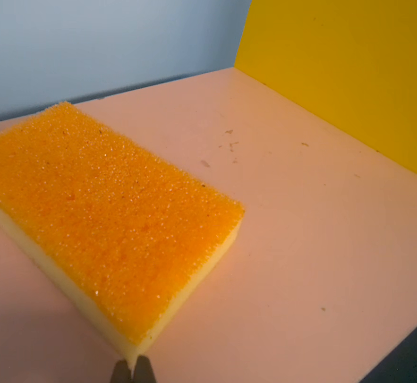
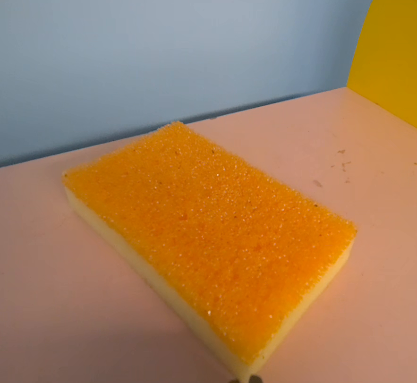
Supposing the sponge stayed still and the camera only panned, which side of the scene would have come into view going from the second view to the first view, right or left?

right

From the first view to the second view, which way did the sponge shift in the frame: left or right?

right

